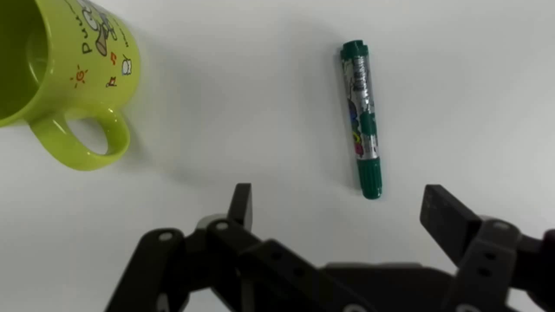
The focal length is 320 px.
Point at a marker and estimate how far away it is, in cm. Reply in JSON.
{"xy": [362, 108], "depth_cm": 23.4}
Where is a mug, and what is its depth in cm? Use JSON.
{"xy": [95, 73], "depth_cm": 17.6}
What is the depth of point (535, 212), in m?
0.263
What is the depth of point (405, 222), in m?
0.265
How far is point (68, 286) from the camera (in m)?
0.277
